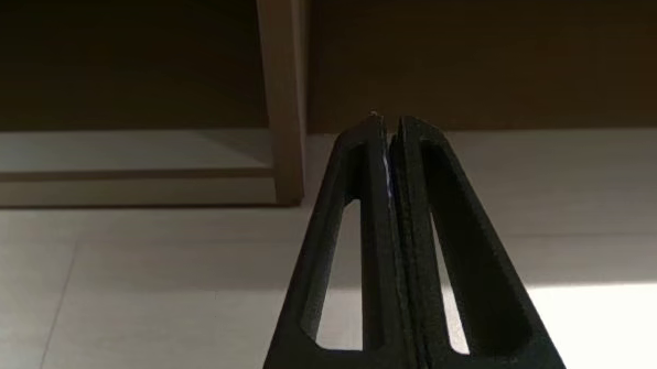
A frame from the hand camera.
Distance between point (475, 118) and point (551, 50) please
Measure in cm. 20.7
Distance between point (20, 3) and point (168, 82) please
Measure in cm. 32.8
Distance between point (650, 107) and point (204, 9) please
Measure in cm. 69.4
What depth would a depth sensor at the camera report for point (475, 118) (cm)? 106.2
